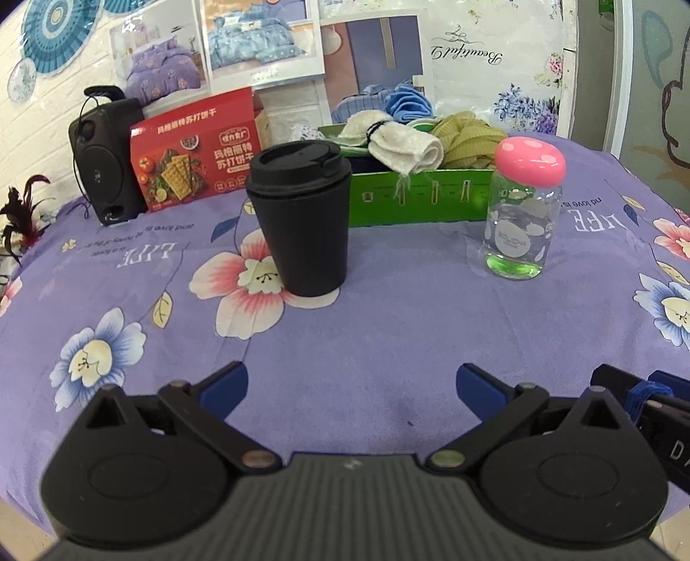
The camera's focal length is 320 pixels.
(1) Compute the real length of the cup at 302,220. Use centimetres. Leave out the unit.
Solution: 14
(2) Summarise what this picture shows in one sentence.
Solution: A black two-fingered gripper reaches over a floral purple cloth toward a black lidded cup and a clear bottle with a pink lid, with a speaker, a red box and a green bin of folded cloths behind them.
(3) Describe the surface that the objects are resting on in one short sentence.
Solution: The objects rest on a table covered with a purple cloth printed with flowers and lettering.
(4) The cup at 302,220 less wide than 10 cm? Yes or no?
Solution: yes
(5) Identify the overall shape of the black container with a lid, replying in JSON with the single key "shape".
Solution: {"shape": "tapered cylinder"}
